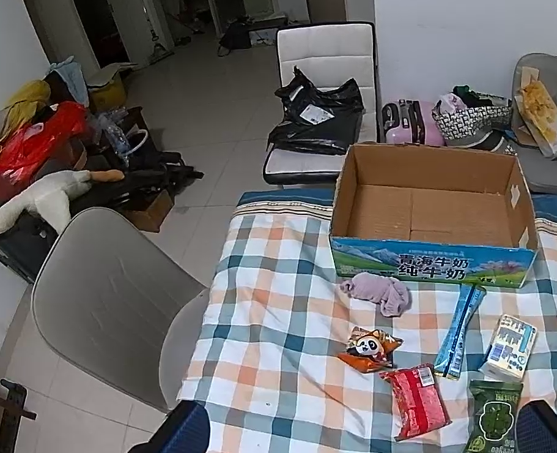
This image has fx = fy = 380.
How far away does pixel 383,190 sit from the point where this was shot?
0.768m
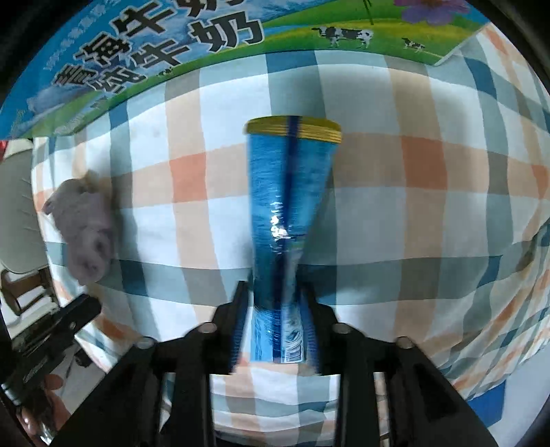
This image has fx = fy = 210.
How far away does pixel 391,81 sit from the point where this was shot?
0.081m
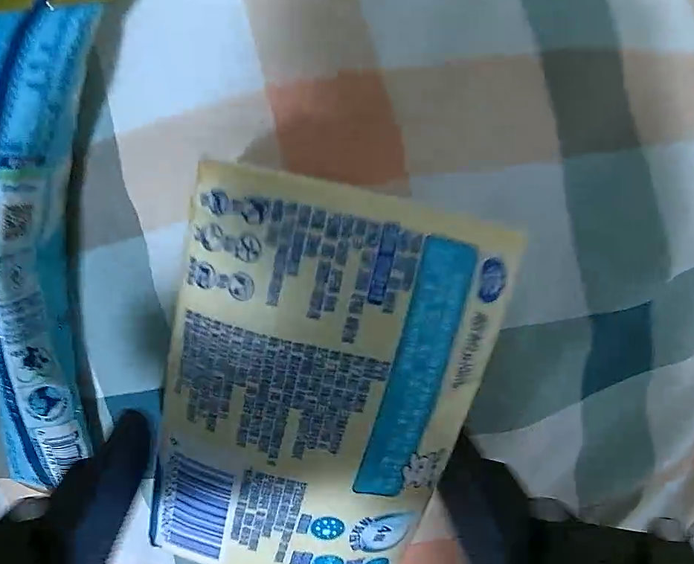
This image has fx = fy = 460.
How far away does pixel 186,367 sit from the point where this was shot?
0.091m
